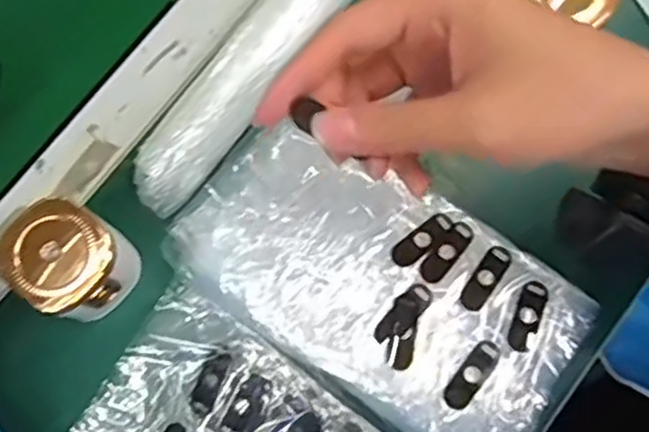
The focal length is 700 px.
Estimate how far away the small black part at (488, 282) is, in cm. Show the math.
Opposite edges: (505, 248), (465, 308)
Actual size ~ 4.0 cm
Apparent size = sqrt((505 - 465)**2 + (308 - 248)**2) = 72 px
Depth = focal length * actual size / apparent size = 700 * 4.0 / 72 = 38.9 cm
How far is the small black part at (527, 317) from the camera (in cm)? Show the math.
Opposite edges: (538, 282), (516, 351)
Actual size ~ 4.0 cm
Apparent size = sqrt((538 - 516)**2 + (351 - 282)**2) = 72 px
Depth = focal length * actual size / apparent size = 700 * 4.0 / 72 = 38.9 cm
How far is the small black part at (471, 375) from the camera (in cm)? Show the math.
Opposite edges: (494, 343), (449, 406)
Actual size ~ 4.2 cm
Apparent size = sqrt((494 - 449)**2 + (406 - 343)**2) = 77 px
Depth = focal length * actual size / apparent size = 700 * 4.2 / 77 = 38.2 cm
